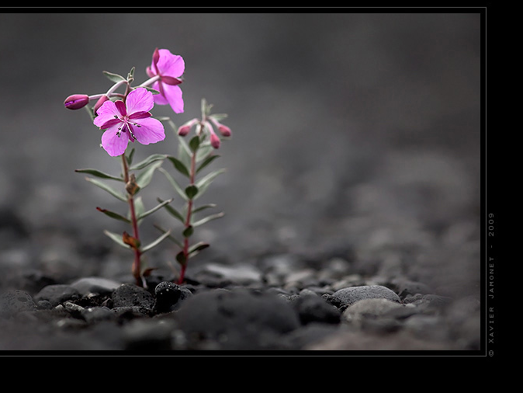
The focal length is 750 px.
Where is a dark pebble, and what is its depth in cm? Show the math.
Location: (57, 293)
Edge pixels: (34, 295), (80, 293)
Size in the image = √((80 − 34)² + (295 − 293)²) = 46 px
True size ≈ 3.2 cm
Depth = focal length × true size / size in the image = 750 × 3.2 / 46 = 52.2 cm
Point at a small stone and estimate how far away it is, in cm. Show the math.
Location: (365, 293)
Edge pixels: (333, 294), (396, 293)
Size in the image = √((396 − 333)² + (294 − 293)²) = 63 px
True size ≈ 4.3 cm
Depth = focal length × true size / size in the image = 750 × 4.3 / 63 = 51.2 cm
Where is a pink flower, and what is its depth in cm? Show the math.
Location: (128, 122)
Edge pixels: (101, 137), (154, 106)
Size in the image = √((154 − 101)² + (137 − 106)²) = 61 px
True size ≈ 3.9 cm
Depth = focal length × true size / size in the image = 750 × 3.9 / 61 = 48.0 cm
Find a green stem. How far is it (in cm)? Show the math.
Location: (188, 220)
Edge pixels: (181, 283), (196, 150)
Size in the image = √((196 − 181)² + (283 − 150)²) = 134 px
True size ≈ 9.8 cm
Depth = focal length × true size / size in the image = 750 × 9.8 / 134 = 54.9 cm
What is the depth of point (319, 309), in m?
0.45
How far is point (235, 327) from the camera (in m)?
0.42
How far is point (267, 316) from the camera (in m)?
0.43
